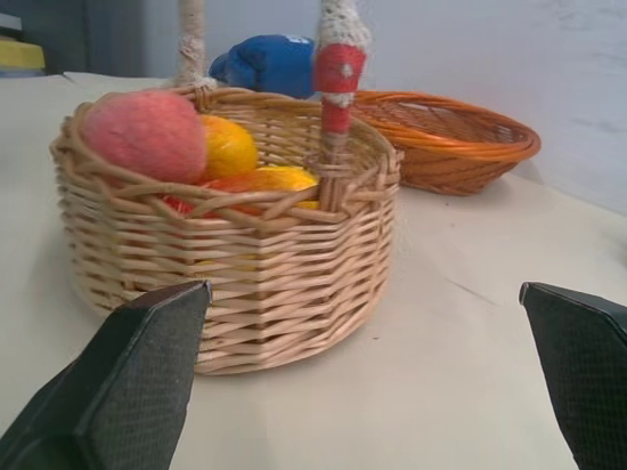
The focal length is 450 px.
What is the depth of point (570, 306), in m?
0.082
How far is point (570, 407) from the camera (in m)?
0.081
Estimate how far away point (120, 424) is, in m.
0.060
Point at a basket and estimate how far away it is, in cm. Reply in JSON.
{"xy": [298, 274], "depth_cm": 20.8}
